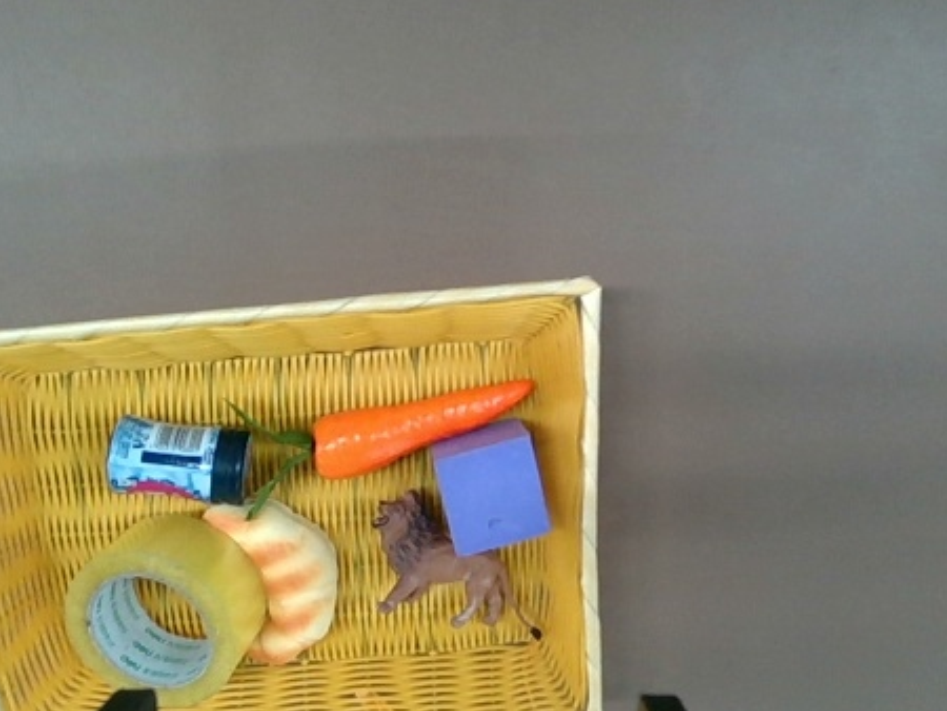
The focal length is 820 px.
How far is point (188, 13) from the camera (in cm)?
47.0
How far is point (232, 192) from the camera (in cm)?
49.5
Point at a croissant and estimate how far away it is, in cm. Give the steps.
Pixel: (293, 552)
Edges: (262, 509), (307, 647)
Size in pixels = sqrt((307 - 262)^2 + (647 - 509)^2) = 145 px
Physical size: about 9.7 cm
Distance from the camera = focal length * physical size / size in pixels = 820 * 9.7 / 145 = 54.9 cm
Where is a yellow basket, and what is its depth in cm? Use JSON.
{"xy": [13, 409], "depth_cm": 50.5}
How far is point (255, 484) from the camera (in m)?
0.53
